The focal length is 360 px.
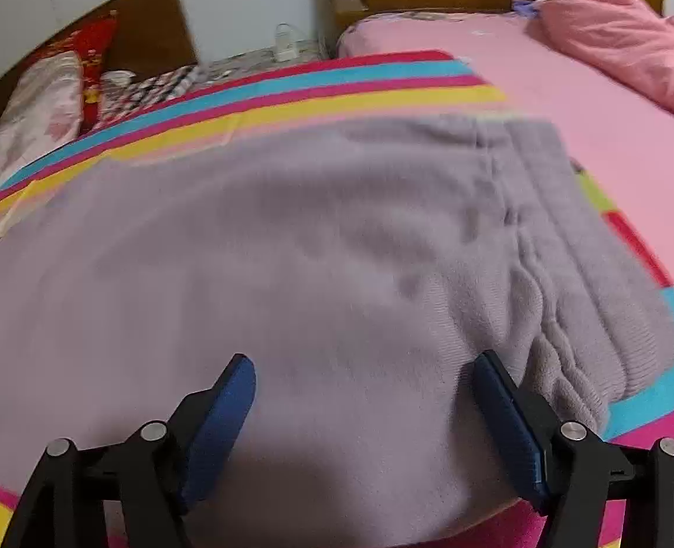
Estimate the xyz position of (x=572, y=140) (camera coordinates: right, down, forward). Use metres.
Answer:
(0.313, -0.180, 0.389)

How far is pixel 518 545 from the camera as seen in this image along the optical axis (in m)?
0.088

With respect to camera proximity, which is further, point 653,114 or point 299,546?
point 653,114

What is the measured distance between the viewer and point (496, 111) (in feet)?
0.919

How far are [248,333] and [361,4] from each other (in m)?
1.400

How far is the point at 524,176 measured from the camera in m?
0.177

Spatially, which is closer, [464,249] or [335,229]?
[464,249]

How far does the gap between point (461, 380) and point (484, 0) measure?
1.506m

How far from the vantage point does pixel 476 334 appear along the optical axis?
0.128 m

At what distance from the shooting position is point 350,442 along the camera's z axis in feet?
0.370

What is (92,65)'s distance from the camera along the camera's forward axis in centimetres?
99.4

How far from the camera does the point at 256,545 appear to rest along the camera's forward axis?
95 mm

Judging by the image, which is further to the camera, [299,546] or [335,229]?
[335,229]

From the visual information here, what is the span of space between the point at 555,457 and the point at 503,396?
26 millimetres

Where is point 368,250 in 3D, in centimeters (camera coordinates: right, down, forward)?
(1.4, -1.1, 16.3)

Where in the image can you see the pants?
[258,277]

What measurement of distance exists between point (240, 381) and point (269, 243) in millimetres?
85

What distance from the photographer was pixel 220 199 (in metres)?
0.197
